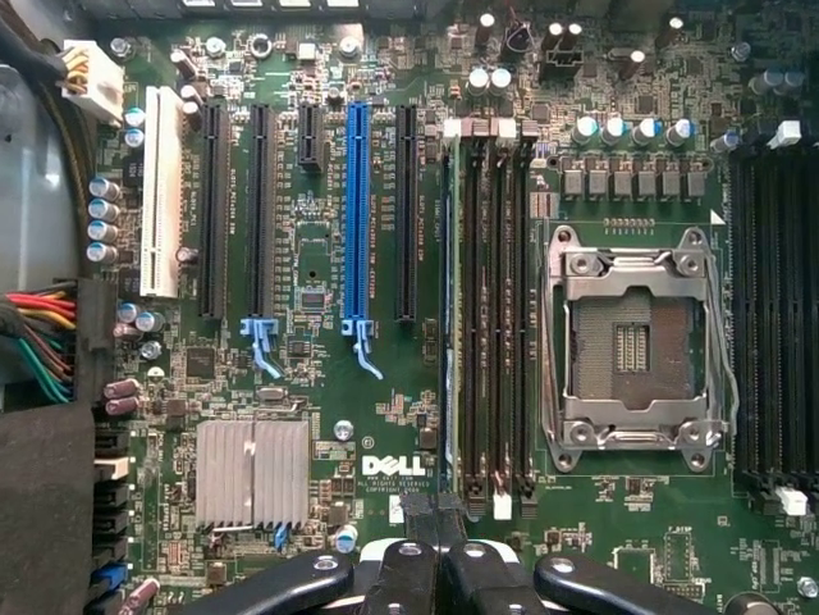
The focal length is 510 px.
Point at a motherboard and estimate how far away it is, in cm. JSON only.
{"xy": [413, 256], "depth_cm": 20.9}
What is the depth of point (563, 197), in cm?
21.6
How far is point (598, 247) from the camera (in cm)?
21.5
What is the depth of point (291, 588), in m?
0.079
